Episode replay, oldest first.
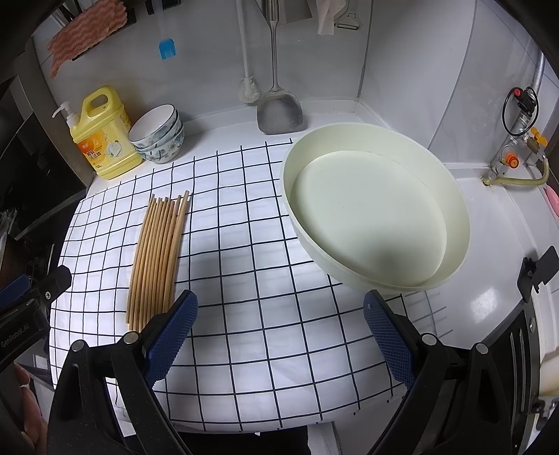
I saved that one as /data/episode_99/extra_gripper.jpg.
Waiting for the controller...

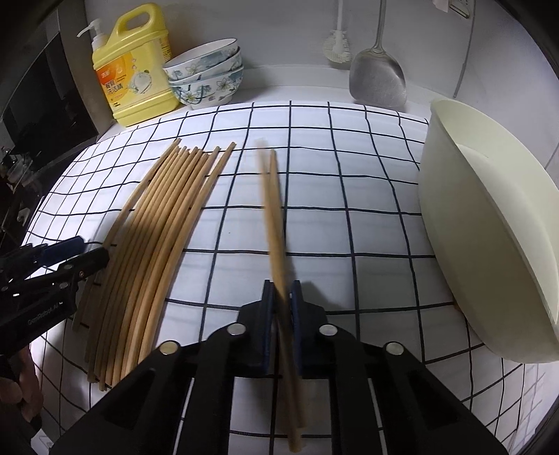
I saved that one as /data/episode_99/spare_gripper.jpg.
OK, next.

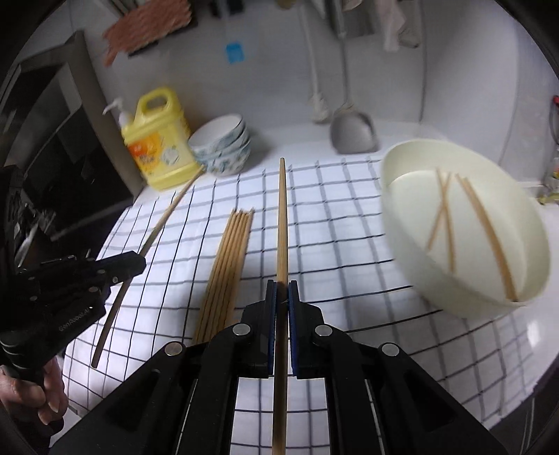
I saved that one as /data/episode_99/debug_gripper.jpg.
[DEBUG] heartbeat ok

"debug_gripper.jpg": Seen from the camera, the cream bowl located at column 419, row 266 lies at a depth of 0.170 meters.
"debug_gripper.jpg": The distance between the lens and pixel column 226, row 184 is 0.375 meters.
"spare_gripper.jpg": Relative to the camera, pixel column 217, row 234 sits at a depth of 0.153 meters.
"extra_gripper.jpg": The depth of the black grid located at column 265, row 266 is 0.286 meters.
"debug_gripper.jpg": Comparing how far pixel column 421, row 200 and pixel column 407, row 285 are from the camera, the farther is pixel column 421, row 200.
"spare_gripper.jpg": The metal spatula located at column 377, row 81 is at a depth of 0.225 meters.
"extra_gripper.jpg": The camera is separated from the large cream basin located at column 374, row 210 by 0.296 meters.
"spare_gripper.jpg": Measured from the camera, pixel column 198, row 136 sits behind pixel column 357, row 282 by 0.093 meters.
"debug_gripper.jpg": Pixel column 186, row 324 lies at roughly 0.228 meters from the camera.
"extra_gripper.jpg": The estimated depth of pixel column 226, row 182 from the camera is 0.360 meters.
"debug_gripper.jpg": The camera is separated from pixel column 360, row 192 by 0.320 meters.
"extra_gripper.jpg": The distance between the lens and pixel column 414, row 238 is 0.271 meters.
